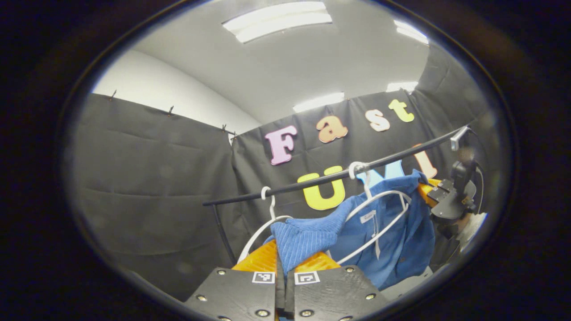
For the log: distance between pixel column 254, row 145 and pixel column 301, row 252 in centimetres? 124.8 centimetres
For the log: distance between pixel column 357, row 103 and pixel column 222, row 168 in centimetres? 135.1 centimetres
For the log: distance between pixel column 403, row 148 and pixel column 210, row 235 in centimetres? 153.8 centimetres
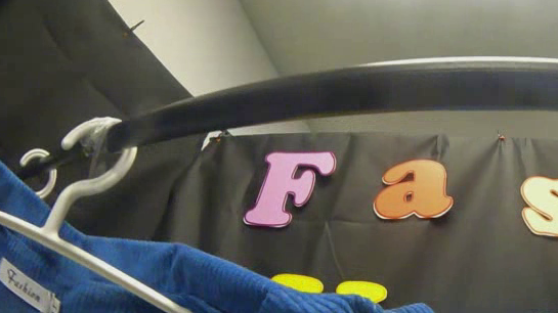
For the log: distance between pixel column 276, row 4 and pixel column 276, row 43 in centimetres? 36.3 centimetres
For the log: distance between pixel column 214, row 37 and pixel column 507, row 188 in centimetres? 188.3 centimetres
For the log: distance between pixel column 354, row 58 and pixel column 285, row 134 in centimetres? 124.6 centimetres
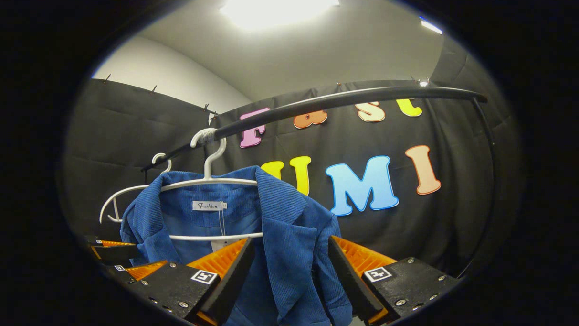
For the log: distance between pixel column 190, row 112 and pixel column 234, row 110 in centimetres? 39.9 centimetres
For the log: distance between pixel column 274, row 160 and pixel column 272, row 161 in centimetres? 1.5 centimetres
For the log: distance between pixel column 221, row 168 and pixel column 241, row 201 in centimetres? 90.6 centimetres
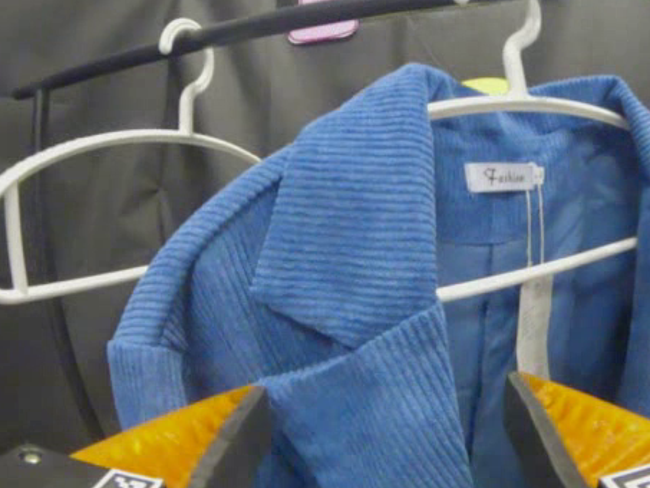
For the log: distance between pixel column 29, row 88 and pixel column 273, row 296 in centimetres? 42.4 centimetres
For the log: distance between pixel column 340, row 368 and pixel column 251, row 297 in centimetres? 4.5 centimetres
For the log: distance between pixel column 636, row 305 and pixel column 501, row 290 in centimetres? 10.0 centimetres
